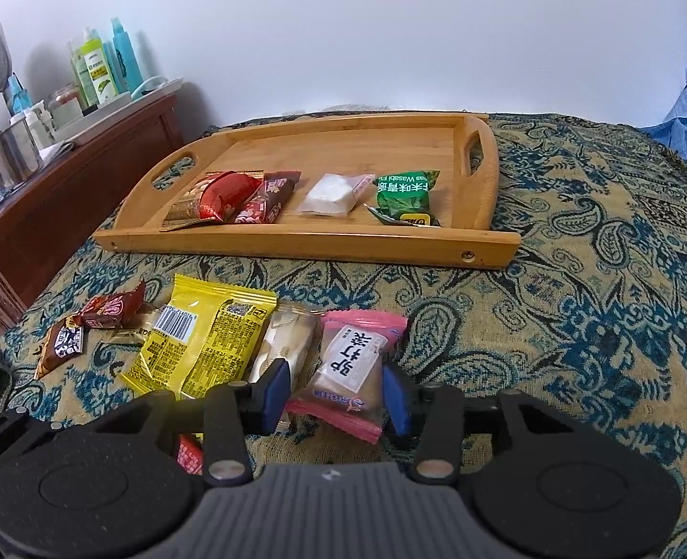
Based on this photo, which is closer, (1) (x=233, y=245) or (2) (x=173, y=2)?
(1) (x=233, y=245)

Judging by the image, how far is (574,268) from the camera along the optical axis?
199mm

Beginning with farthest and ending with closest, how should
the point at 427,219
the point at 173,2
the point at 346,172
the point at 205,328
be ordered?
the point at 173,2 → the point at 346,172 → the point at 427,219 → the point at 205,328

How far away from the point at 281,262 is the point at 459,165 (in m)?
0.17

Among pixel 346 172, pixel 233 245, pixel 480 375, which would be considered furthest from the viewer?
pixel 346 172

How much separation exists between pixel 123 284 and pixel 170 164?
0.596 ft

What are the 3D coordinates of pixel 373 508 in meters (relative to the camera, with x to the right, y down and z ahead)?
(0.005, 0.036, 0.047)

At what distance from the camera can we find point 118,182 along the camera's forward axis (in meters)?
0.49

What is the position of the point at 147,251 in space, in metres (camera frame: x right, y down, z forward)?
(-0.180, -0.026, 0.293)

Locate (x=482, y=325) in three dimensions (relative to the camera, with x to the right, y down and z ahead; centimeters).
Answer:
(7.5, 2.5, 18.3)

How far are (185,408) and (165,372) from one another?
11.0cm

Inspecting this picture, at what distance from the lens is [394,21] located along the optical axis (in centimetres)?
46.4

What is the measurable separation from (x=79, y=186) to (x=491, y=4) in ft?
2.26

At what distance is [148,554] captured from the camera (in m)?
0.03

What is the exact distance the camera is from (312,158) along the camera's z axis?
0.36 metres

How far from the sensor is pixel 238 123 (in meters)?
0.67

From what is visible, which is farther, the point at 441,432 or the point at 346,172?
the point at 346,172

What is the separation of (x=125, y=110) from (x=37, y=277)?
0.31 metres

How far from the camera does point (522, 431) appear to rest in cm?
6.5

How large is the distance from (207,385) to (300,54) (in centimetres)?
58.7

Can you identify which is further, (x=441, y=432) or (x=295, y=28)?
(x=295, y=28)

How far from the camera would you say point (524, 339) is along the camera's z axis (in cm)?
17.1

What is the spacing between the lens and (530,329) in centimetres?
17.5
